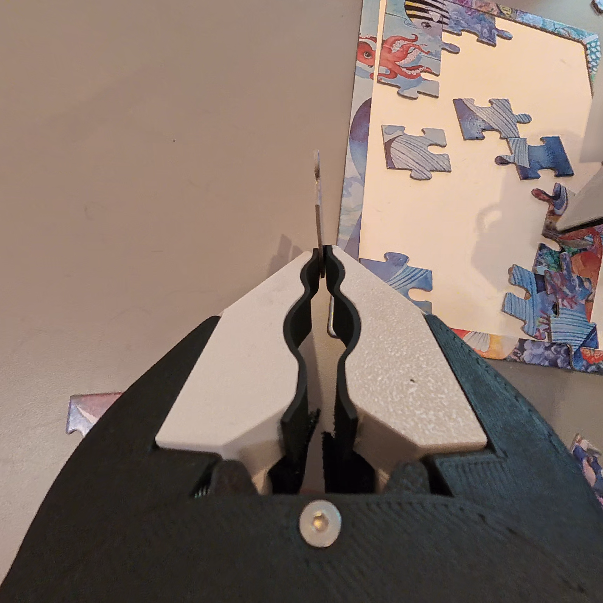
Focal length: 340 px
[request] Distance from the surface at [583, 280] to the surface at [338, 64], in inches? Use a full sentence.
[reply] The vector from the surface at [338, 64] to the surface at [583, 280] has a length of 8.9 in.
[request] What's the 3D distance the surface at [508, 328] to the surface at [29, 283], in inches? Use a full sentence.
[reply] Taking depth into account, the surface at [508, 328] and the surface at [29, 283] are 10.4 in apart.
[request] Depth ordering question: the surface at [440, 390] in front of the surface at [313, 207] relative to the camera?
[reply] yep
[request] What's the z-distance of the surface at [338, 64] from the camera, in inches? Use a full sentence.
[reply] From the lens, the surface at [338, 64] is about 9.2 in away.
